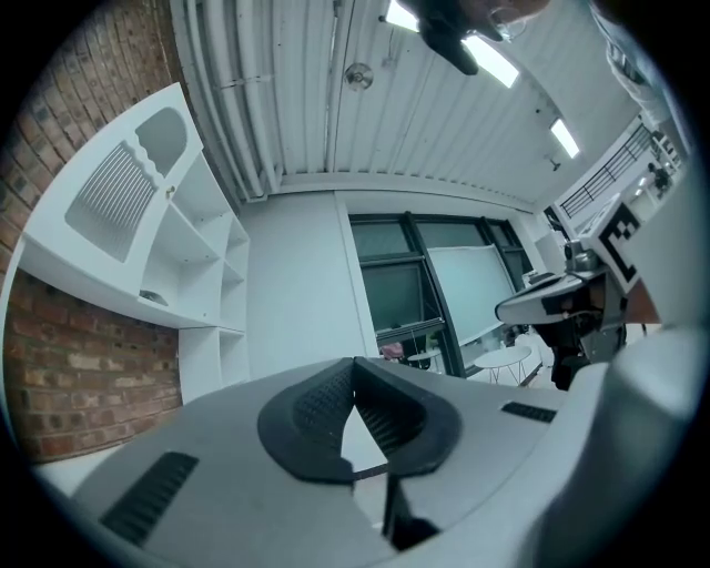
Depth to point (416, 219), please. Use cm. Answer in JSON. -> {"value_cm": 220.2}
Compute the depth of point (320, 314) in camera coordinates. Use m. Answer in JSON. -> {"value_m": 1.194}
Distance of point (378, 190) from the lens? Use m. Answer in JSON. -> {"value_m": 1.778}
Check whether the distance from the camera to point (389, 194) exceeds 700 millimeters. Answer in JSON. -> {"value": true}
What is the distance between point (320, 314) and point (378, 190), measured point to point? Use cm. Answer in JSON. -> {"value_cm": 151.3}
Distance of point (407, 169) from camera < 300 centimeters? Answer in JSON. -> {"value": true}
